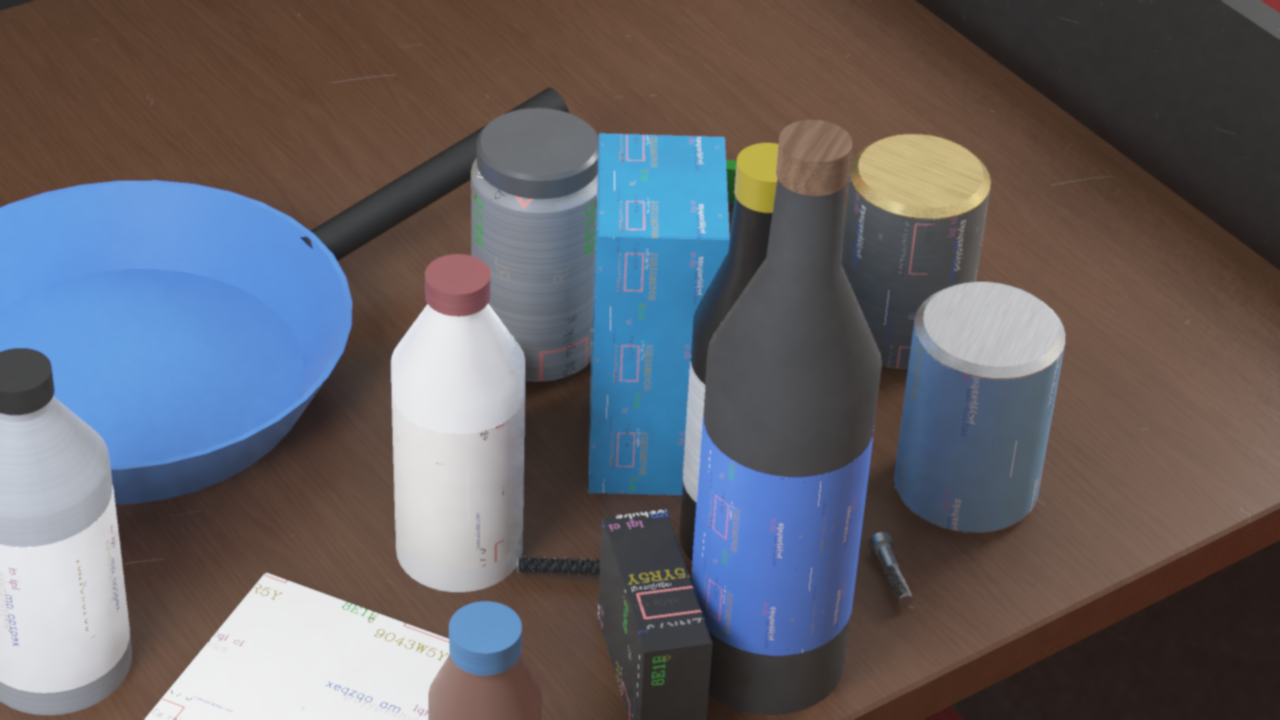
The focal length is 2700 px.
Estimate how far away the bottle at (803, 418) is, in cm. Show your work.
True size ≈ 7.4 cm
Opposite edges: (704, 406), (873, 427)
Size in pixels = sqrt((873 - 704)^2 + (427 - 406)^2) = 170 px
Distance from the camera = focal length * true size / size in pixels = 2700 * 7.4 / 170 = 117.5 cm
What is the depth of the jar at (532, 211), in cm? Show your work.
True size ≈ 14.6 cm
Opposite edges: (527, 381), (536, 108)
Size in pixels = sqrt((536 - 527)^2 + (381 - 108)^2) = 273 px
Distance from the camera = focal length * true size / size in pixels = 2700 * 14.6 / 273 = 144.4 cm
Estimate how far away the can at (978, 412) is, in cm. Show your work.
True size ≈ 12.7 cm
Opposite edges: (963, 532), (996, 283)
Size in pixels = sqrt((996 - 963)^2 + (532 - 283)^2) = 251 px
Distance from the camera = focal length * true size / size in pixels = 2700 * 12.7 / 251 = 136.6 cm
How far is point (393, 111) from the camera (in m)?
1.634
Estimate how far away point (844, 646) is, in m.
1.267
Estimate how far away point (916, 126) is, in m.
1.643
